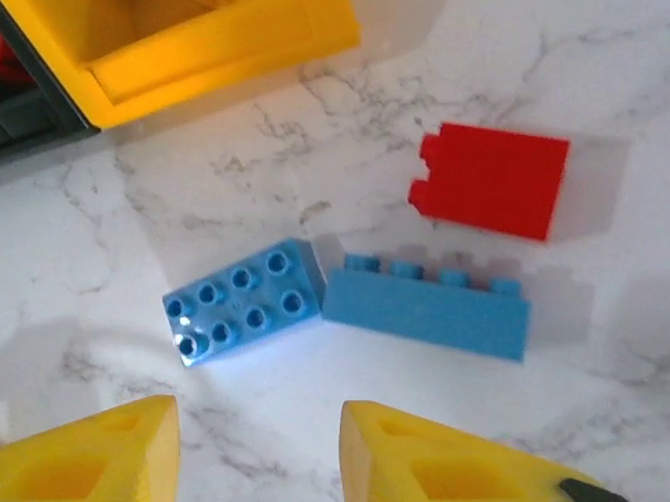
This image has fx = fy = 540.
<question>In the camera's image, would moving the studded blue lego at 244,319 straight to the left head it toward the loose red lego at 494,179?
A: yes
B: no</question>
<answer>B: no</answer>
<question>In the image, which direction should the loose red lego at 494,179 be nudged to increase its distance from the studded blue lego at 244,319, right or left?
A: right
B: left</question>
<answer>A: right</answer>
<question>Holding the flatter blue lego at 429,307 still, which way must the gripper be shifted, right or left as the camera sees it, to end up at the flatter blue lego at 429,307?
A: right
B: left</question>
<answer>A: right</answer>
